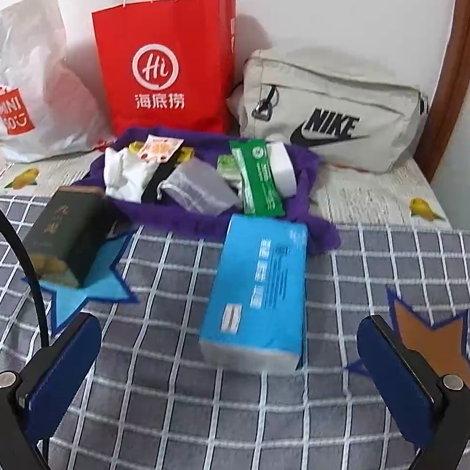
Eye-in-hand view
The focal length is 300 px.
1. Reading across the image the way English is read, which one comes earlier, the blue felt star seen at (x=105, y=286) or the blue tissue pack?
the blue felt star
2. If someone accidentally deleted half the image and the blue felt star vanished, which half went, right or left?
left
